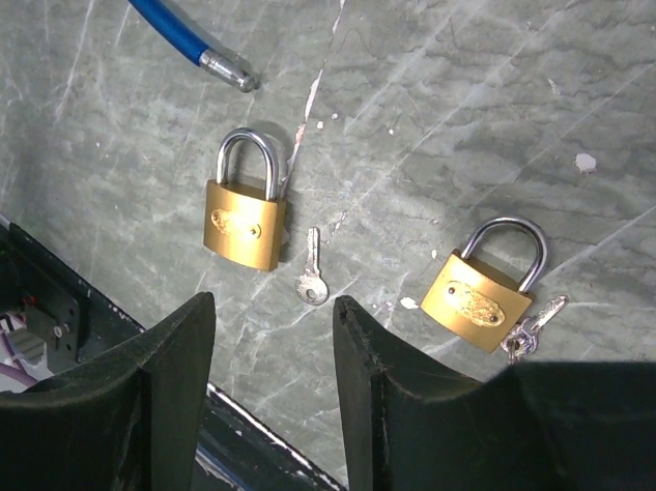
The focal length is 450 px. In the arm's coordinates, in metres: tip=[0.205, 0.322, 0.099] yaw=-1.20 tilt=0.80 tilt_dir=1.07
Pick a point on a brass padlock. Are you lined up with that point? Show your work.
Brass padlock: at (477, 302)
Where the gripper would land if lowered vertically: (380, 241)
Error right in the picture ≈ 0.049 m
Error up in the picture ≈ -0.017 m
Picture right, in the arm's axes = (cos(yaw), sin(yaw)) = (cos(-1.20), sin(-1.20)) = (0.362, -0.932)
Picture up, in the arm's axes = (-sin(yaw), cos(yaw)) = (0.932, 0.362)
Move = error right · picture right + error up · picture up = 0.049 · (0.362, -0.932) + (-0.017) · (0.932, 0.362) = (0.002, -0.052) m
Goal = tip + move = (0.205, 0.322) + (0.002, -0.052) = (0.207, 0.270) m
Distance to move = √(0.002² + (-0.052)²) = 0.052 m
Lined up (within 0.02 m)? 0.052 ≥ 0.02, so no
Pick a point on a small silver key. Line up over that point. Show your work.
Small silver key: at (312, 289)
Where the gripper would land if lowered vertically: (380, 241)
Error right in the picture ≈ -0.038 m
Error up in the picture ≈ -0.034 m
Picture right, in the arm's axes = (cos(yaw), sin(yaw)) = (cos(-1.20), sin(-1.20)) = (0.362, -0.932)
Picture up, in the arm's axes = (-sin(yaw), cos(yaw)) = (0.932, 0.362)
Move = error right · picture right + error up · picture up = -0.038 · (0.362, -0.932) + (-0.034) · (0.932, 0.362) = (-0.045, 0.023) m
Goal = tip + move = (0.205, 0.322) + (-0.045, 0.023) = (0.160, 0.345) m
Distance to move = √((-0.045)² + 0.023²) = 0.051 m
Lined up already (within 0.02 m)? 0.051 ≥ 0.02, so no
